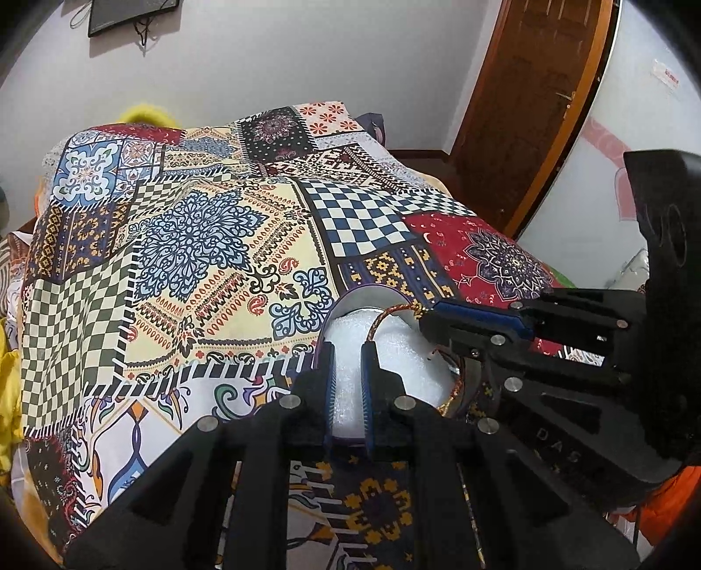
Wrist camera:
depth to point (368, 91):
123.4 centimeters.
point (306, 357)/point (292, 496) farther from lens:
Point (306, 357).
direct distance point (368, 91)–point (398, 376):
158.5 centimeters.
sensor-to-point (486, 193) distance:
161.4 centimeters.
distance point (486, 193) to point (527, 108):
67.8 centimeters.
depth at point (328, 156):
48.8 centimeters.
distance camera to point (398, 376):
9.6 centimeters.
point (527, 108) distance from viewpoint:
110.5 centimeters.
